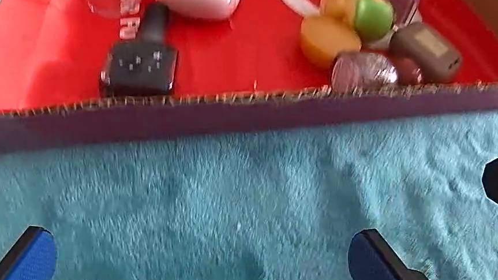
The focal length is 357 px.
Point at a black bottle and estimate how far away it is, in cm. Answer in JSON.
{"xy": [140, 57], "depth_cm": 16.2}
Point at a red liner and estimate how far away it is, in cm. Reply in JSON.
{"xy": [18, 49], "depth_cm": 16.6}
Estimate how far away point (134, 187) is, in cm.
14.8
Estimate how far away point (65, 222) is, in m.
0.135
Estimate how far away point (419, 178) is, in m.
0.158
